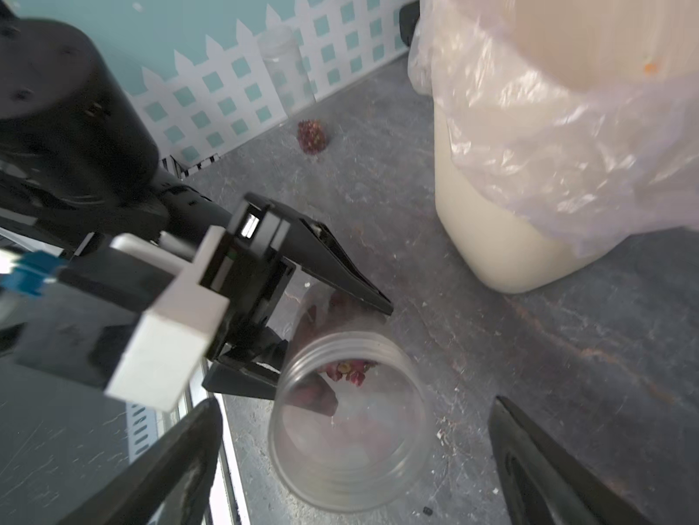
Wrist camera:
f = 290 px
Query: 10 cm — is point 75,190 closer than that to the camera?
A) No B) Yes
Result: A)
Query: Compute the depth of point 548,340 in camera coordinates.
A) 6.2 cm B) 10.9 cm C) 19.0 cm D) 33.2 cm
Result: D)
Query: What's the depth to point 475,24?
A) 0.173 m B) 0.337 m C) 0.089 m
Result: A)
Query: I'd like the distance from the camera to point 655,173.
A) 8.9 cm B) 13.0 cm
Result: B)
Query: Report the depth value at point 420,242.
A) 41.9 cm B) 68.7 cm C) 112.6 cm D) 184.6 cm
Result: A)
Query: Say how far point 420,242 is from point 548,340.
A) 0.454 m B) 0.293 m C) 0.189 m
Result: C)
